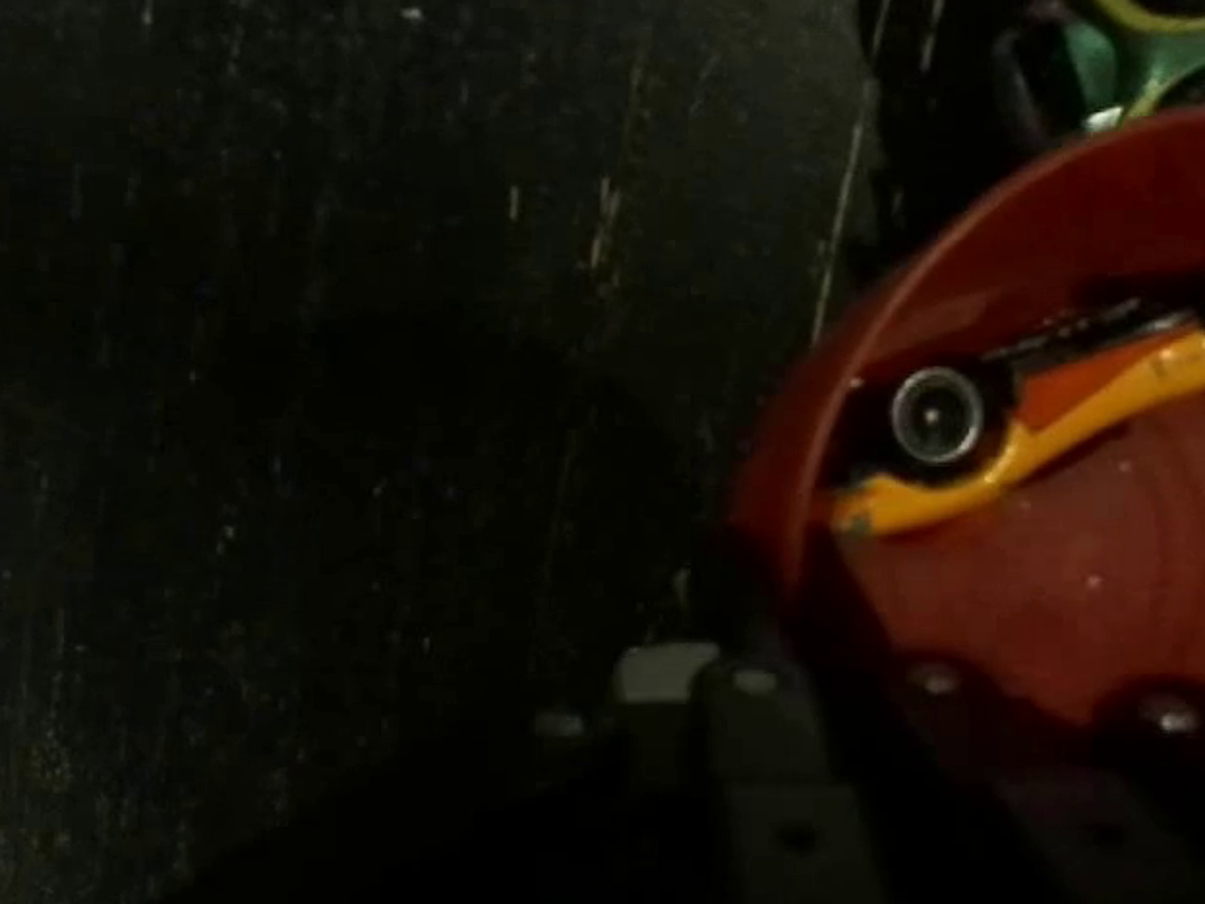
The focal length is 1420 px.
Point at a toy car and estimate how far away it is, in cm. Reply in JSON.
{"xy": [991, 415], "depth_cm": 19.2}
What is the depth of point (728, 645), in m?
0.140
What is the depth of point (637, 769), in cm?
12.3
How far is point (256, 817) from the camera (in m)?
0.333
